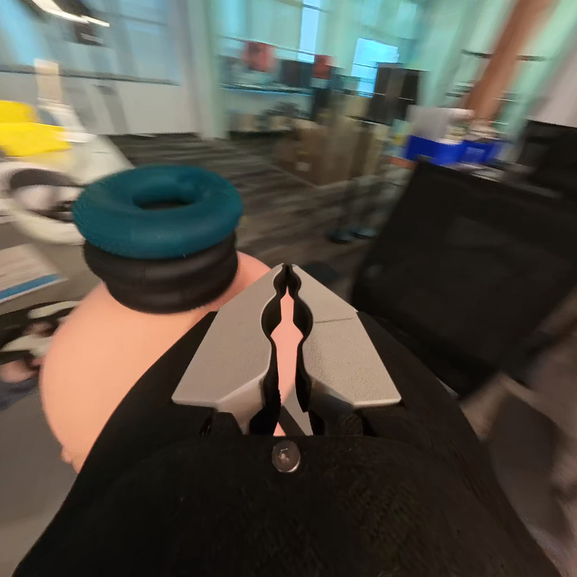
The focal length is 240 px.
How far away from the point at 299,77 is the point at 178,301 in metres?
6.312

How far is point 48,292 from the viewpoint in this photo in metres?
0.571

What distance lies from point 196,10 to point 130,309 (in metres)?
5.468

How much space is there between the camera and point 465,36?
3.389m

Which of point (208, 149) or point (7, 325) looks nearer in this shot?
point (7, 325)

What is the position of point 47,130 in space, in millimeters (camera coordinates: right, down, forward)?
(-1276, -834, 1279)

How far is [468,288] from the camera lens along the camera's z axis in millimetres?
616

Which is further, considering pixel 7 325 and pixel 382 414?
pixel 7 325

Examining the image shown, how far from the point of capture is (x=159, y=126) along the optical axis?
4334mm

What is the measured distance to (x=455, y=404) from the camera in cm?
6.4

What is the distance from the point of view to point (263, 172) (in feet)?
11.650

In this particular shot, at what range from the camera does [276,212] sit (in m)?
2.590

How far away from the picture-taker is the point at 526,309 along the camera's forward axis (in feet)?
1.790

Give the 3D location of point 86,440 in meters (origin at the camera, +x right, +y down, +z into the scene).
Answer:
(-0.116, 0.087, 0.139)

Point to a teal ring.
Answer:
[156, 215]

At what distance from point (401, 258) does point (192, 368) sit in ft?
2.458

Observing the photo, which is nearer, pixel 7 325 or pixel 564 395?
pixel 7 325

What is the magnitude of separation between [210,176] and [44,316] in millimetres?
431
